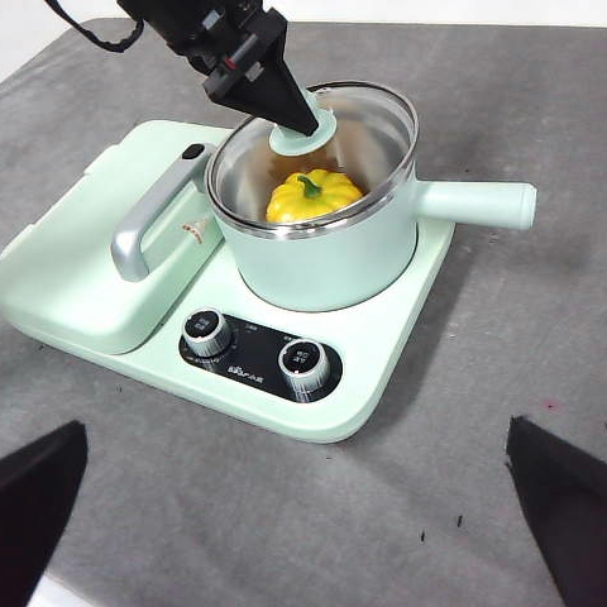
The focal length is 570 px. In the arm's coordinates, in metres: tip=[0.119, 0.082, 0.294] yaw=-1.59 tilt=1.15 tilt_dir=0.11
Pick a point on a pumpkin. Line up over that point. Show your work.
Pumpkin: at (314, 195)
Spot straight below the gripper: below the image
Gap right in the image ≈ -0.027 m
Gap up in the image ≈ 0.301 m
Image right, in the arm's axes = (cos(yaw), sin(yaw)) = (cos(-1.59), sin(-1.59)) = (-0.019, -1.000)
Image up, in the arm's axes = (-sin(yaw), cos(yaw)) = (1.000, -0.019)
Move = gap right * image right + gap up * image up = -0.027 * (-0.019, -1.000) + 0.301 * (1.000, -0.019) = (0.302, 0.021) m
Goal = tip + move = (0.119, 0.082) + (0.302, 0.021) = (0.421, 0.103) m
Length of the move = sqrt(0.302^2 + 0.021^2) = 0.303 m
Lined up before moving (within 0.02 m)? 0.303 >= 0.02, so no
